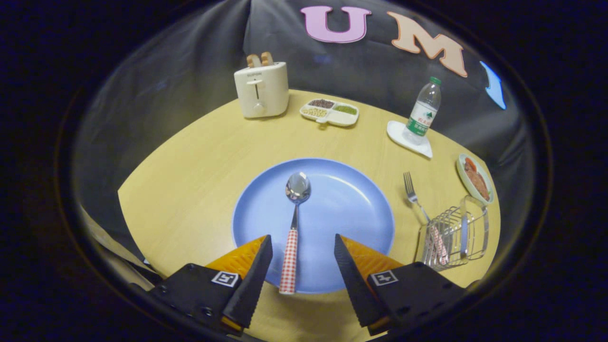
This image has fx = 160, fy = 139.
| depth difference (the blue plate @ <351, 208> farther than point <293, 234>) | 4.0 centimetres |
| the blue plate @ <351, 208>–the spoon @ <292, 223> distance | 8.9 centimetres |
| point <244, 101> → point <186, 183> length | 28.6 centimetres |
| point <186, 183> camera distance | 25.1 centimetres |
